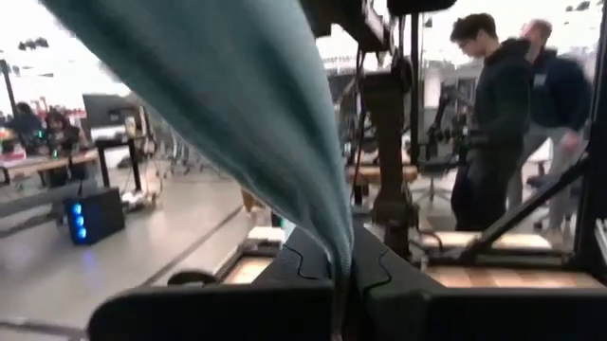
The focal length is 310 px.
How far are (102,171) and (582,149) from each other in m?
4.978

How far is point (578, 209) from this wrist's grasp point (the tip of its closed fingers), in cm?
73.0

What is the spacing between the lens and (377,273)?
65mm

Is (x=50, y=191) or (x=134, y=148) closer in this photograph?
(x=50, y=191)

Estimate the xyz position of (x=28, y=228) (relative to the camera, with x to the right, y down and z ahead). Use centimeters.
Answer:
(-328.5, 65.8, 360.4)

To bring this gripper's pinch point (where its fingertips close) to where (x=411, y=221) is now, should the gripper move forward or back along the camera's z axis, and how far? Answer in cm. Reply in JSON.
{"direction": "forward", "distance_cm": 56.3}

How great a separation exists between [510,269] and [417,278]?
738 mm

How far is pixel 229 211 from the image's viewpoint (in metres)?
4.342

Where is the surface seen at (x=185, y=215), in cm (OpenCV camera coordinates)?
(-164.0, 57.5, 417.6)

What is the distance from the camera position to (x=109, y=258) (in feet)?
9.767

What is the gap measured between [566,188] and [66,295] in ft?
10.150

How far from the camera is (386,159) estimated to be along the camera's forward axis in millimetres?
611

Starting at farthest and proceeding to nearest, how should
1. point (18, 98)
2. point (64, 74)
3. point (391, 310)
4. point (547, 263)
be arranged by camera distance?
point (64, 74), point (18, 98), point (547, 263), point (391, 310)

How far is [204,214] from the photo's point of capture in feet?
13.713

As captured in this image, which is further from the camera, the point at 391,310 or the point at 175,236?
the point at 175,236

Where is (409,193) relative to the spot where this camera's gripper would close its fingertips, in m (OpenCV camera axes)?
(0.212, 0.025, 0.549)

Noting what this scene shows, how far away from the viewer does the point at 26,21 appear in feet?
12.307

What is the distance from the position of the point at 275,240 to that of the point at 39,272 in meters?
3.088

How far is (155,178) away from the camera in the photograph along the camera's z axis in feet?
17.368

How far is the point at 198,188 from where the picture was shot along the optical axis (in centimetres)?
512.0

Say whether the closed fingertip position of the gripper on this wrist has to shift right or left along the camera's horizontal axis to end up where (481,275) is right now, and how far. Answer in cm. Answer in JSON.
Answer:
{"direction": "right", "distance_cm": 35.5}

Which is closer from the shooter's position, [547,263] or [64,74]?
[547,263]

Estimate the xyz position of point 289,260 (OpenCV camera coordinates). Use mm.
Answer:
(-4, 19, 69)

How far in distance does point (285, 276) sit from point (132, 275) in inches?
121.12

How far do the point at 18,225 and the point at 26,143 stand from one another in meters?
0.997

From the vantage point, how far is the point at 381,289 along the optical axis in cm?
5.9

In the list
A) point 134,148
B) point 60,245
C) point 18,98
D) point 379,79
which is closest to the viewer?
point 379,79
